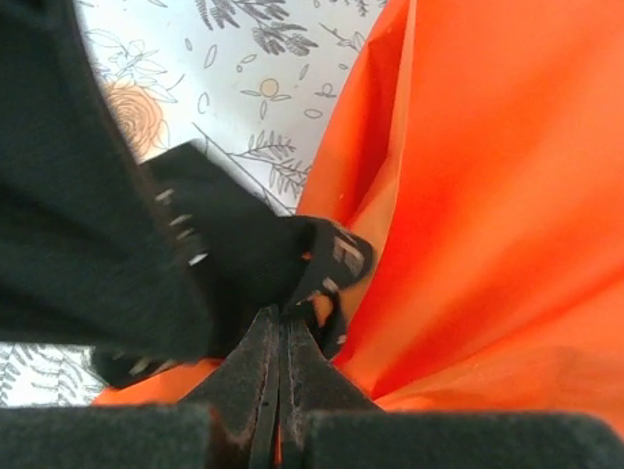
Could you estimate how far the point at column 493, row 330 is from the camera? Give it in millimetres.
211 millimetres.

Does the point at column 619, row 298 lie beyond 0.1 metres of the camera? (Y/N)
Y.

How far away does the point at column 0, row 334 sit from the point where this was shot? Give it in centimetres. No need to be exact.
11 centimetres.

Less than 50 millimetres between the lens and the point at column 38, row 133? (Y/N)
N.

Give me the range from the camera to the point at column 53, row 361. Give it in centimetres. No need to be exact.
25 centimetres.

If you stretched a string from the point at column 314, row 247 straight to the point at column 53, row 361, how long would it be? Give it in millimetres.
172 millimetres.

